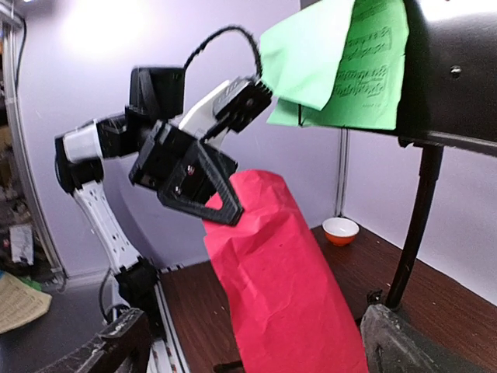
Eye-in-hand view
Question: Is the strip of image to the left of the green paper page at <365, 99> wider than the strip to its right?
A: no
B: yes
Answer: B

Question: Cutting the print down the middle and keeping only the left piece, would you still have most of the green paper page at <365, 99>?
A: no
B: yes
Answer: A

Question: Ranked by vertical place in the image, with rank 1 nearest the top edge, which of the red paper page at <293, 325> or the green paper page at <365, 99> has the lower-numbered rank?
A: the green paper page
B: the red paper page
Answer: A

